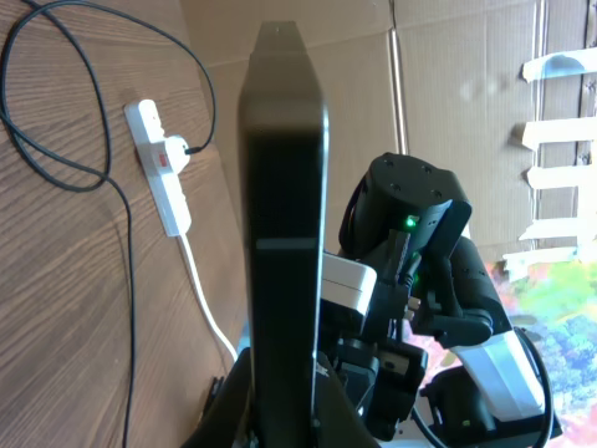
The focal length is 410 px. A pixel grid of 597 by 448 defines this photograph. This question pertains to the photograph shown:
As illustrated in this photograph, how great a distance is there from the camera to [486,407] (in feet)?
1.439

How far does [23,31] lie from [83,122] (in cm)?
10.5

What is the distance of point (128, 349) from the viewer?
477mm

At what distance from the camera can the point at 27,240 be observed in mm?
350

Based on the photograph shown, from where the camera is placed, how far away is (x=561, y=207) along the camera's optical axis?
100.9 centimetres

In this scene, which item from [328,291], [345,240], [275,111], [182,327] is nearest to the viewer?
[275,111]

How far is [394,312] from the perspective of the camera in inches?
8.00

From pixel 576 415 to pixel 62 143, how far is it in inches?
61.40

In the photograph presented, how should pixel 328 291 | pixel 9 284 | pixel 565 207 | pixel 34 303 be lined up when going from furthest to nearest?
pixel 565 207, pixel 34 303, pixel 9 284, pixel 328 291

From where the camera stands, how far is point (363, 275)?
0.632 ft

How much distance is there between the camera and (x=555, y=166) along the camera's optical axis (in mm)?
968

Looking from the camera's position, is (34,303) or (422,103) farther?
(422,103)

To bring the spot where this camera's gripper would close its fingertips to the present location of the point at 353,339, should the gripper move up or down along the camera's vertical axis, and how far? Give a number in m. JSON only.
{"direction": "down", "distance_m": 0.035}

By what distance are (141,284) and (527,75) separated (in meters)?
0.895

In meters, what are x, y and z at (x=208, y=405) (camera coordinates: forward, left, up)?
(0.682, 0.154, -0.308)

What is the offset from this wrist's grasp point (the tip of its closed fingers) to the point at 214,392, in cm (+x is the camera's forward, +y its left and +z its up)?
(61.3, 14.5, -26.4)

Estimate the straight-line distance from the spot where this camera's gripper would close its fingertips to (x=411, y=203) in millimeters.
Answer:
175

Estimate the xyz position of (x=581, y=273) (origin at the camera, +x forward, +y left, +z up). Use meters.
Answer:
(1.081, -0.751, -0.131)

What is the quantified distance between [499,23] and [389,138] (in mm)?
322

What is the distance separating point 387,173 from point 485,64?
78.0 centimetres

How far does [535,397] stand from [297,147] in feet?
1.541

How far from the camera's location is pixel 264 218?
5.1cm

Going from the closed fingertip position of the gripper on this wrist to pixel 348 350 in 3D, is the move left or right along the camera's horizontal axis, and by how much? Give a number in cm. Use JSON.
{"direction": "right", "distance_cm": 3.2}

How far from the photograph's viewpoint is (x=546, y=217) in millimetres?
1021

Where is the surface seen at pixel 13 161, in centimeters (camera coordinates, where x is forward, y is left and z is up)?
(34.6, 25.0, 5.5)

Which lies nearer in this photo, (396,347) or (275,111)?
(275,111)

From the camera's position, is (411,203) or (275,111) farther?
(411,203)
